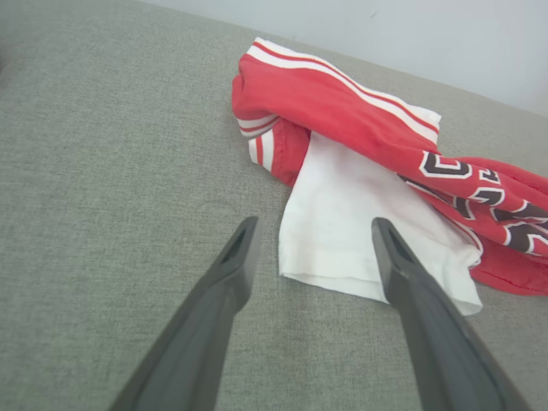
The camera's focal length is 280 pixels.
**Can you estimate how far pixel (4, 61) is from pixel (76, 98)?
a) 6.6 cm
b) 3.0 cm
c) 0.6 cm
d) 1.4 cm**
a

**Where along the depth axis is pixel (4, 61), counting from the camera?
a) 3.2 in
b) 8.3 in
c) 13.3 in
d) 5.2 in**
b

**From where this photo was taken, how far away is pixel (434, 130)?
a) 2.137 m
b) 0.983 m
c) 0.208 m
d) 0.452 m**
c

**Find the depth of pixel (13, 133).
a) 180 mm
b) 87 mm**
a

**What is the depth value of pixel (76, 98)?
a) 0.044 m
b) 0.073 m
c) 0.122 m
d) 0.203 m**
d

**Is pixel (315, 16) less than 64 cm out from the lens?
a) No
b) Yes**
b

